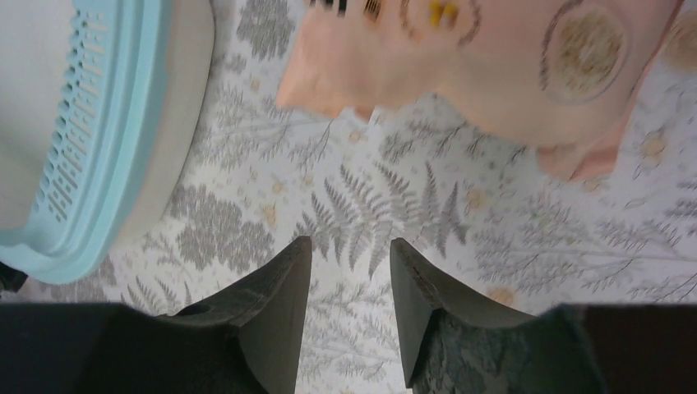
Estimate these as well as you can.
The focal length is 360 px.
### Pulling the peach bag at (536,65) to centre it in the picture: is the leading edge its left or right side?
1: left
2: right
1

### If you had to point to where the litter box at (93,151) is, would you point right or left of centre?
1: right
2: left
2

